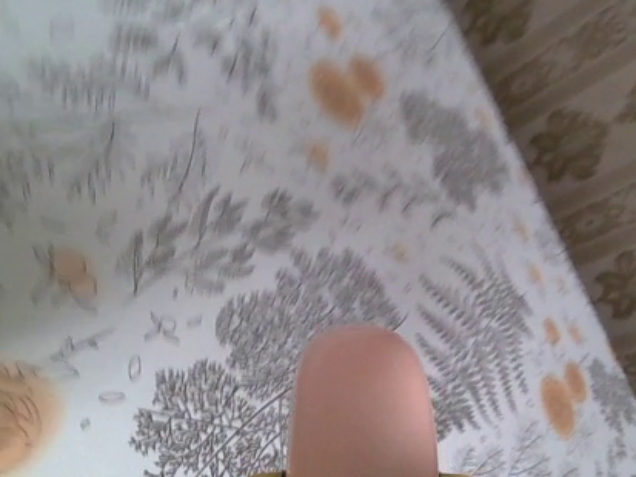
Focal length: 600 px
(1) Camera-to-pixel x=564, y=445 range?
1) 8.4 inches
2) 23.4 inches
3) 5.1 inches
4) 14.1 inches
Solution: 4
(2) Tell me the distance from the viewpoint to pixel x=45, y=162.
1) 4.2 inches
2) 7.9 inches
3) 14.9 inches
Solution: 2
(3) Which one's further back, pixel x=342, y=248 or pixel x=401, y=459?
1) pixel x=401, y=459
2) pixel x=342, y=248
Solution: 2
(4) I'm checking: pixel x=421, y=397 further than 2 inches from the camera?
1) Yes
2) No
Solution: 1
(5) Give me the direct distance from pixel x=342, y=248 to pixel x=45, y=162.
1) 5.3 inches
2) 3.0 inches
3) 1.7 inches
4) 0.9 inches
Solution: 1
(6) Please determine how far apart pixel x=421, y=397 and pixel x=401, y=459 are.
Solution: 0.4 inches
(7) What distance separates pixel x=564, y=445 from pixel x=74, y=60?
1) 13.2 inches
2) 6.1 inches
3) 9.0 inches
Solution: 1
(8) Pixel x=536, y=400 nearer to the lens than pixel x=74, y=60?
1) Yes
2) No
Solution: 2
